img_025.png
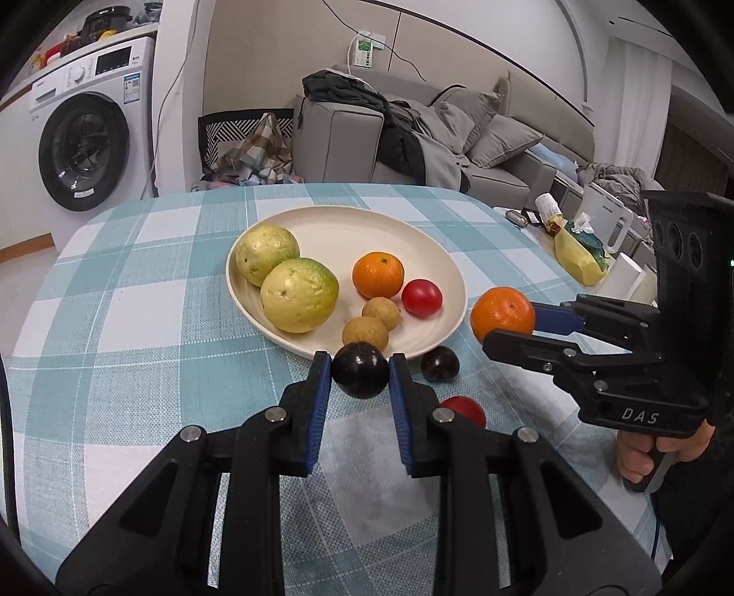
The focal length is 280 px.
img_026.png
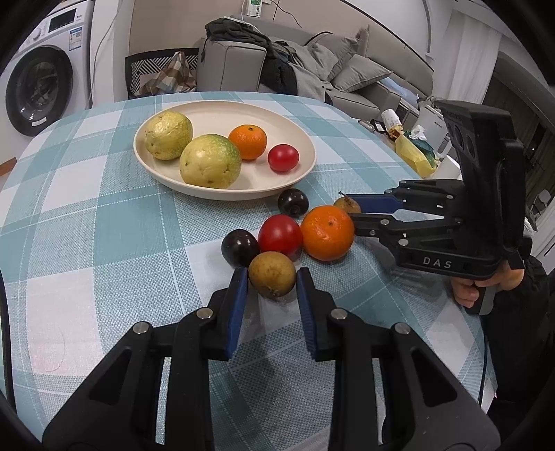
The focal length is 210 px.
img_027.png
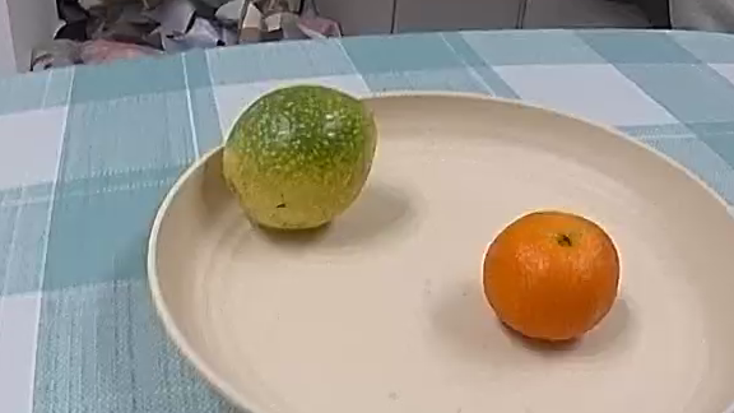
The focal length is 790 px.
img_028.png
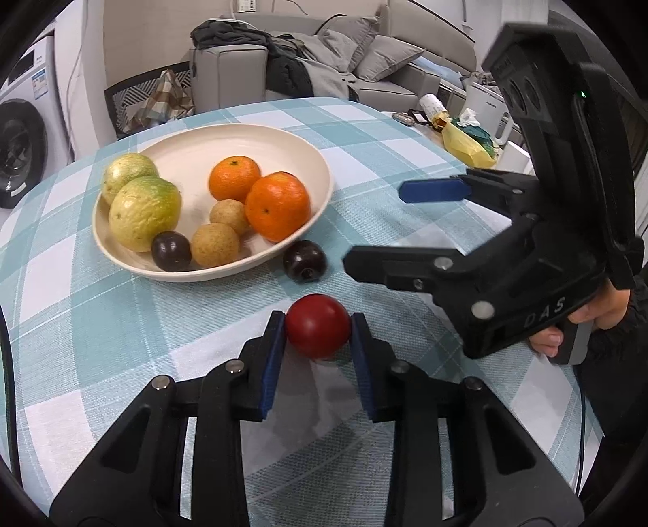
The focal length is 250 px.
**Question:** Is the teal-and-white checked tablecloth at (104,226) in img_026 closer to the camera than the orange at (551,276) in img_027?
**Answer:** yes

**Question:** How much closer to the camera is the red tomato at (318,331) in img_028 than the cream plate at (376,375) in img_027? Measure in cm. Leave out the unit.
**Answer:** 12

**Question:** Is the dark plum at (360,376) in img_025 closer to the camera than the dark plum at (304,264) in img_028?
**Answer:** yes

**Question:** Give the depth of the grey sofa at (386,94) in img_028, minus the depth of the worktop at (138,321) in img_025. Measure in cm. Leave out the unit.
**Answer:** 89

